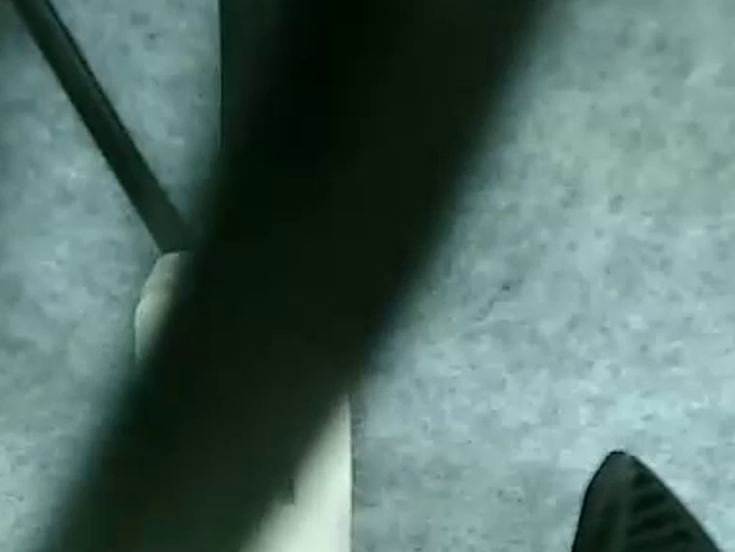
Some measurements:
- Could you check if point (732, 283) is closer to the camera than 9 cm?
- no
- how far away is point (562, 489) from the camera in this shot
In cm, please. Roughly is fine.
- about 14 cm
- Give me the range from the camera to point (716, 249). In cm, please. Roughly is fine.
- about 13 cm
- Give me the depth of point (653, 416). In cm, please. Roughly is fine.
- about 14 cm
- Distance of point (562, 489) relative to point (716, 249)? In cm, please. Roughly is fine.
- about 4 cm
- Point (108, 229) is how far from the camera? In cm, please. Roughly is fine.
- about 12 cm
